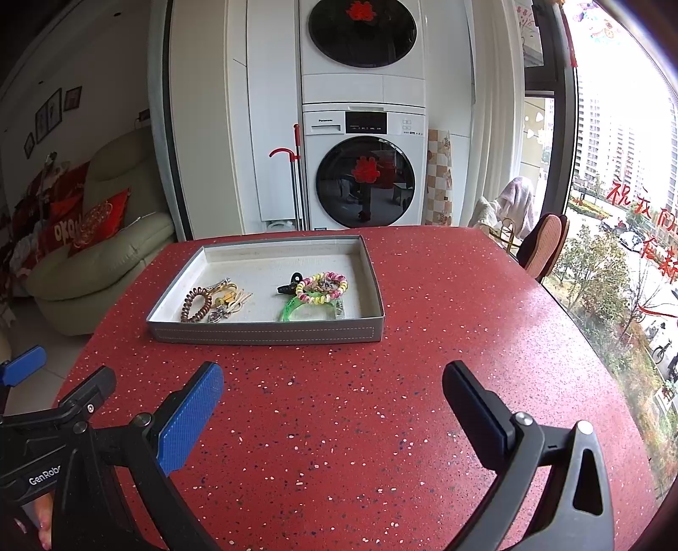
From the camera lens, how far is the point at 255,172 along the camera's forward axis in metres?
1.194

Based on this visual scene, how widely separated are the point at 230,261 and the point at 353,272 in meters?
0.223

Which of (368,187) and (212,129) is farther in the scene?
(368,187)

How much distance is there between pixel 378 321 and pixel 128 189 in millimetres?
1584

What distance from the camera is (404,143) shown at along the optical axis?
108.1 cm

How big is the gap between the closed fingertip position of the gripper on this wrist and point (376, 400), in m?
0.122

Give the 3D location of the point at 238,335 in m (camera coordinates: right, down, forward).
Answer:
(-0.103, 0.051, 0.273)

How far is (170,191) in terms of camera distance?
942 mm

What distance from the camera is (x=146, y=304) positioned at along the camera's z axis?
1.171 ft

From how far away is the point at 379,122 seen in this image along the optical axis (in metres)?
1.023

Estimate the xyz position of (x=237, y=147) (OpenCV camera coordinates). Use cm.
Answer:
(-39.2, -58.6, 91.4)

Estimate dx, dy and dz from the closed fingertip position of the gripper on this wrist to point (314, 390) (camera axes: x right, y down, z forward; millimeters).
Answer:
(-17, 60, 106)

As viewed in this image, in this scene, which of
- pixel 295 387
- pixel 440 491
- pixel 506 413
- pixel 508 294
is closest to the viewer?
pixel 506 413

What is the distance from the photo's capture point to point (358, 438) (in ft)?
0.635

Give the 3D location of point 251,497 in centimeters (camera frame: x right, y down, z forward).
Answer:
(-6.2, 16.1, 14.7)

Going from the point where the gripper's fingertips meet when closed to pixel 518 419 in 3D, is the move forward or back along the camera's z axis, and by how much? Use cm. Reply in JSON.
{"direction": "back", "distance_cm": 6.8}

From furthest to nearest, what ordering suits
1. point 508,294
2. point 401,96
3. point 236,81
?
1. point 401,96
2. point 236,81
3. point 508,294

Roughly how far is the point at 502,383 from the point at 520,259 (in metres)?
0.695

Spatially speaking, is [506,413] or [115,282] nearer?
[506,413]

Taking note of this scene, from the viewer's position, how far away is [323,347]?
282 millimetres

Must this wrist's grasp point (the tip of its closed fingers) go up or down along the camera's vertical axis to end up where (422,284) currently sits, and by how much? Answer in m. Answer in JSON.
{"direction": "up", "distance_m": 0.044}

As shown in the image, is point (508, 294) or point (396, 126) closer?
point (508, 294)

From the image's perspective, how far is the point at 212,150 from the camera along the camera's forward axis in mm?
847

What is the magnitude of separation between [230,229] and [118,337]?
33.07 inches

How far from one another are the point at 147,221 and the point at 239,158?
47.9cm

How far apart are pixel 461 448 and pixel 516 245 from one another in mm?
874

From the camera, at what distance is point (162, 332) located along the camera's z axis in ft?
0.889
